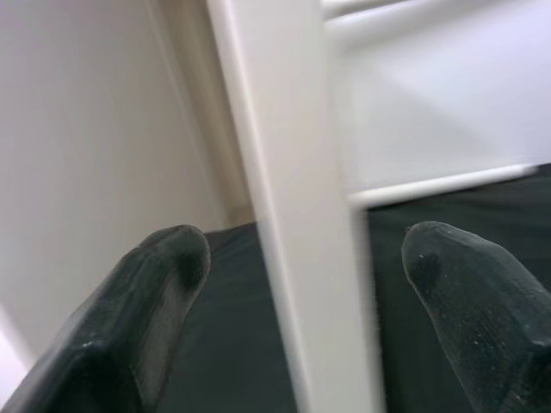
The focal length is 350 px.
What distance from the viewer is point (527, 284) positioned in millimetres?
63

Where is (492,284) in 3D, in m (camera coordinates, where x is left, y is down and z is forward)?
(-0.040, 0.015, 0.065)

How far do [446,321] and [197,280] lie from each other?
0.062 metres

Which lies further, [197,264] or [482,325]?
[197,264]

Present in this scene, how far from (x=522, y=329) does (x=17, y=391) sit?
0.082 meters

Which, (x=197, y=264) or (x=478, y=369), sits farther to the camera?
(x=197, y=264)

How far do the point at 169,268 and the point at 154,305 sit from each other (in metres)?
0.010

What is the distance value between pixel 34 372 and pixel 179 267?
0.107 ft

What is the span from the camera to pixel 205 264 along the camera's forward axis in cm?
9.9

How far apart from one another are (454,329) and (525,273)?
20 mm

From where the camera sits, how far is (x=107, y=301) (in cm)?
6.2

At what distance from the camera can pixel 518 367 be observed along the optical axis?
0.191 feet

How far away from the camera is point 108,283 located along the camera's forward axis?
6.6 cm

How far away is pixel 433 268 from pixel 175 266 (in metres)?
0.062

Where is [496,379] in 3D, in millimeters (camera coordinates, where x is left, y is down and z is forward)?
(-40, 32, 64)

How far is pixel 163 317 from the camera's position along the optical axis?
70 mm

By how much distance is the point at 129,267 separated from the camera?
0.228 ft

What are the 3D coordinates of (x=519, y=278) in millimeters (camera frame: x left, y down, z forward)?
(-44, 13, 64)

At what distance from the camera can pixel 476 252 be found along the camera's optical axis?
7.2 centimetres

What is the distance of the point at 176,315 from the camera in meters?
0.077

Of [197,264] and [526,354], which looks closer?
[526,354]
